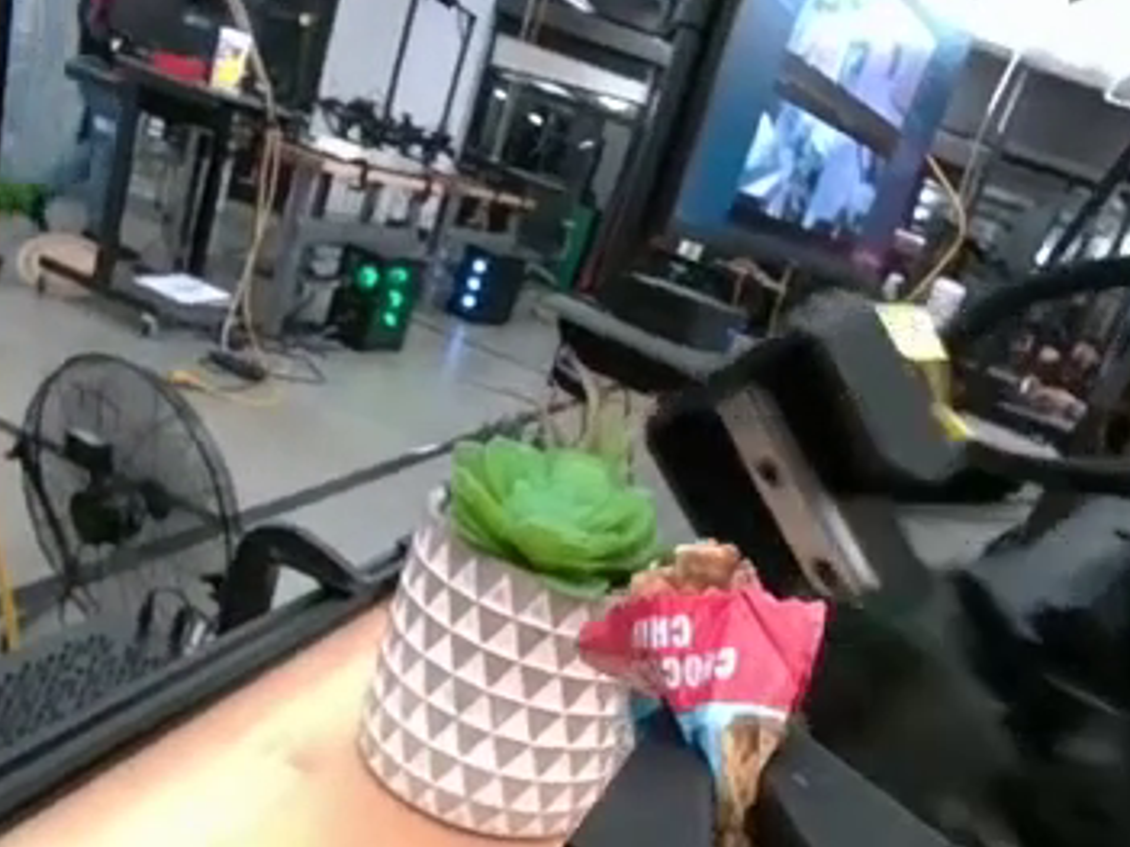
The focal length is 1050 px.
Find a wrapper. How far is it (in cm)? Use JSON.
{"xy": [709, 642], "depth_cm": 10.0}
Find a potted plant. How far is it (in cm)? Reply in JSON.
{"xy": [494, 719], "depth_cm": 43.9}
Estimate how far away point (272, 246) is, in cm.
386.4
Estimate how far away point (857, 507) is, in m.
0.172
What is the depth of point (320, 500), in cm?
283.5
